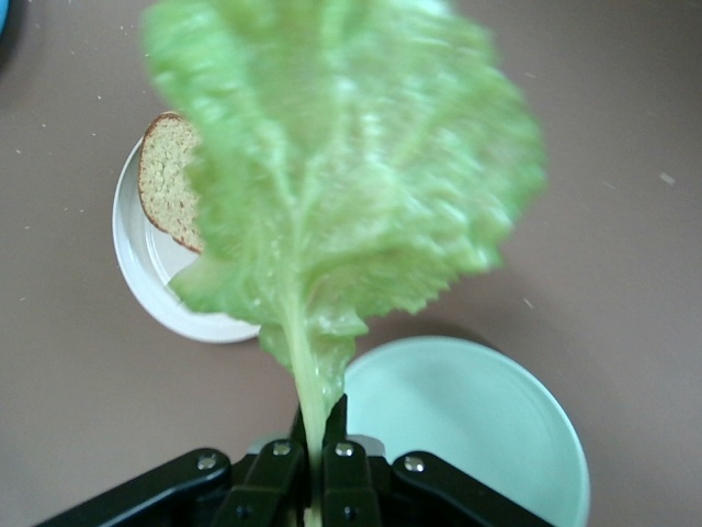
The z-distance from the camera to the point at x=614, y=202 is 29.7 centimeters.
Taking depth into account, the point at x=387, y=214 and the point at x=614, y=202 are 25.7 centimeters apart.
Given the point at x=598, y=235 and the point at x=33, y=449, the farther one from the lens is the point at x=33, y=449.
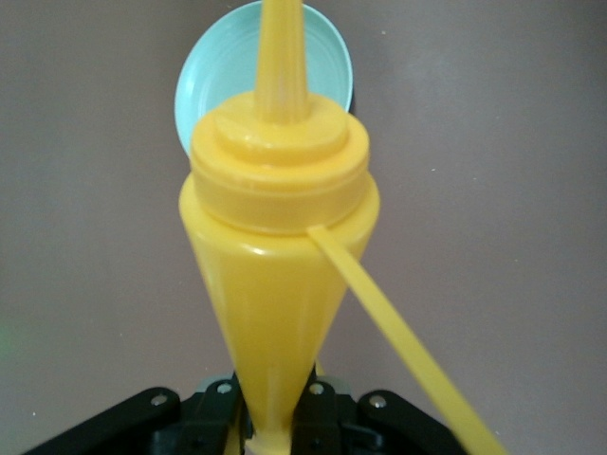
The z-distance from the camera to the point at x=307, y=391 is 11.6 centimeters.
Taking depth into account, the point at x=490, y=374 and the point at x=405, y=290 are 10.1 centimeters apart.
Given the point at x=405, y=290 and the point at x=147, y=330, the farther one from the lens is the point at x=147, y=330.
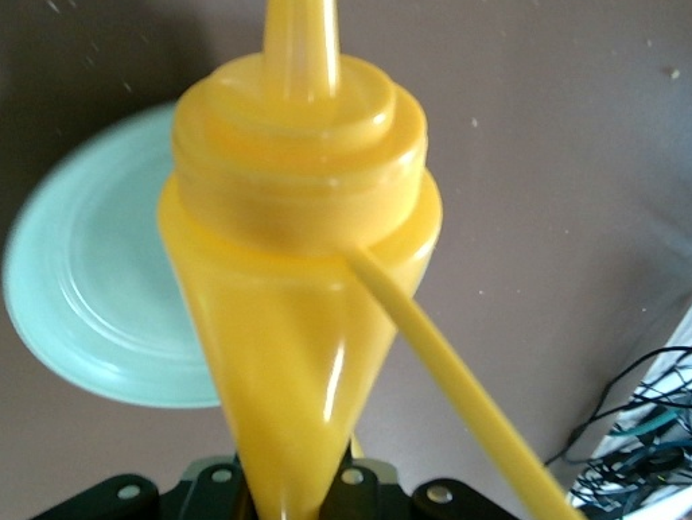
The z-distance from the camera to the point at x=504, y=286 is 38.4 centimeters.
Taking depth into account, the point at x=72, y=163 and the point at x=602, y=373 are 56.9 centimeters apart.
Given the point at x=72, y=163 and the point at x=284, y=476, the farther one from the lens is the point at x=72, y=163.
